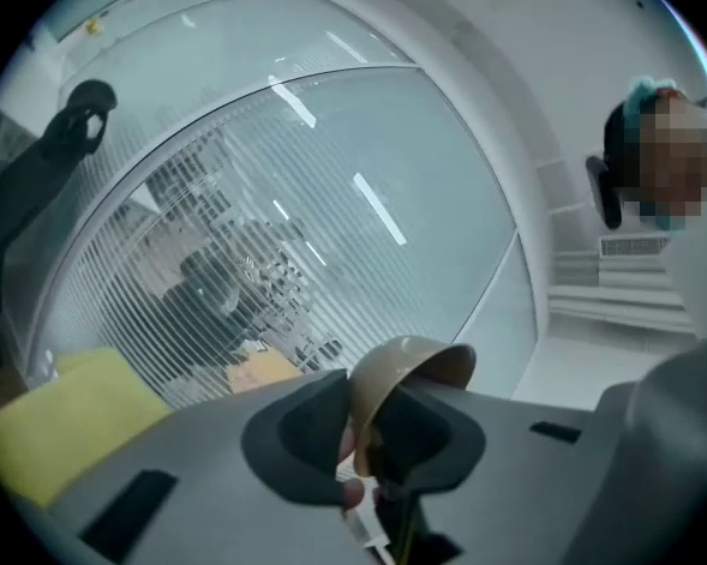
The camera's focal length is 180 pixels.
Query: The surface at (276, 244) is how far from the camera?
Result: The surface at (276, 244) sits about 397 millimetres away.
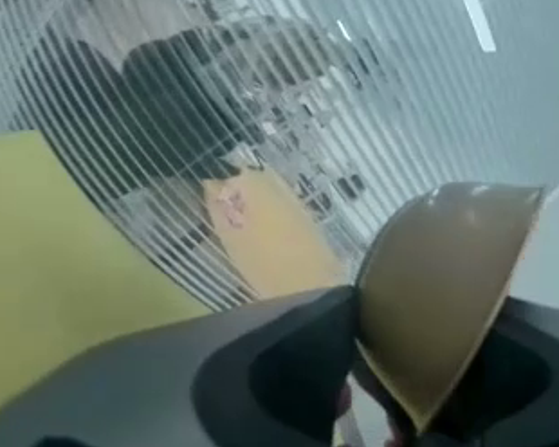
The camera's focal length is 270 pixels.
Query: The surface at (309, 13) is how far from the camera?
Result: The surface at (309, 13) sits about 321 millimetres away.
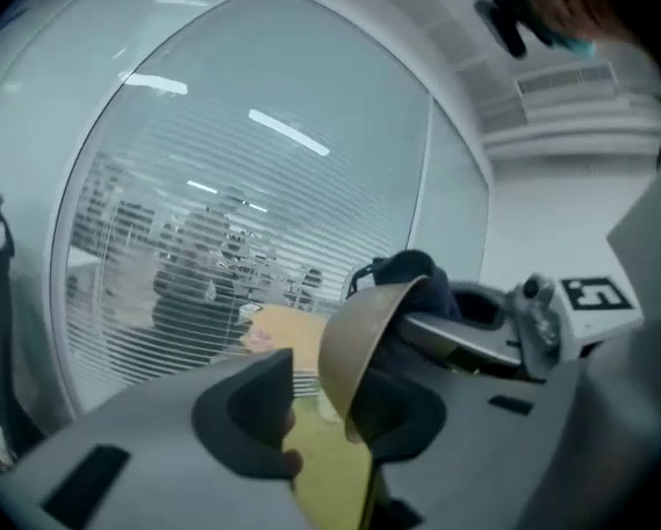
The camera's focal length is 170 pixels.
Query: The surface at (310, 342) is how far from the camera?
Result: The surface at (310, 342) sits about 507 millimetres away.
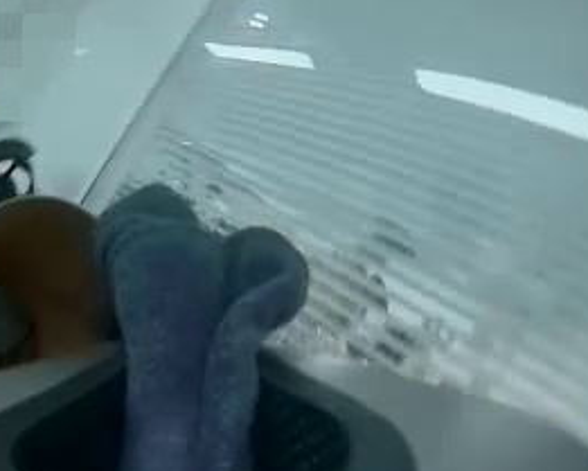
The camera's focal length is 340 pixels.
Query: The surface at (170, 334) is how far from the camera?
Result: The surface at (170, 334) sits about 82 millimetres away.
